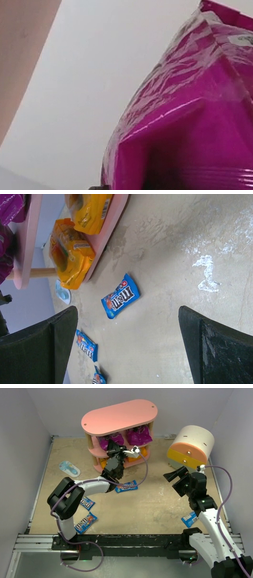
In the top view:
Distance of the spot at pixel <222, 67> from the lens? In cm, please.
Around 10.2 cm.
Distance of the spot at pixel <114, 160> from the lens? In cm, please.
Around 11.1 cm.
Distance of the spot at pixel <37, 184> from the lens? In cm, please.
Around 69.9 cm.
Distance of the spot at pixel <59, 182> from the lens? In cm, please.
Around 69.5 cm.
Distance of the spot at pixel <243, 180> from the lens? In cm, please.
Around 10.1 cm.
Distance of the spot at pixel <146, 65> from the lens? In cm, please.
Around 50.5 cm.
